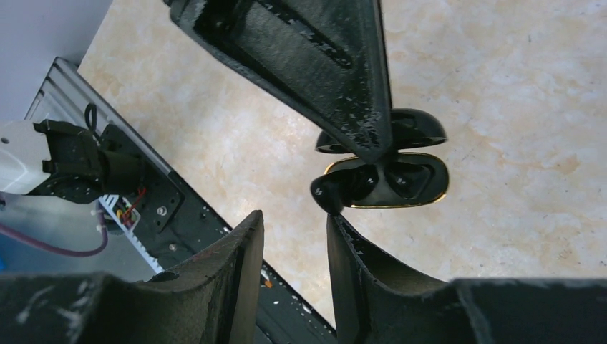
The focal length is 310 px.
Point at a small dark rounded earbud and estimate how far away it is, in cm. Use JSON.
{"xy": [346, 185], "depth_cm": 13.5}
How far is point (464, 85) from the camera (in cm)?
31.6
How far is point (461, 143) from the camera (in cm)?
31.4
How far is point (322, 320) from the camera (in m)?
0.355
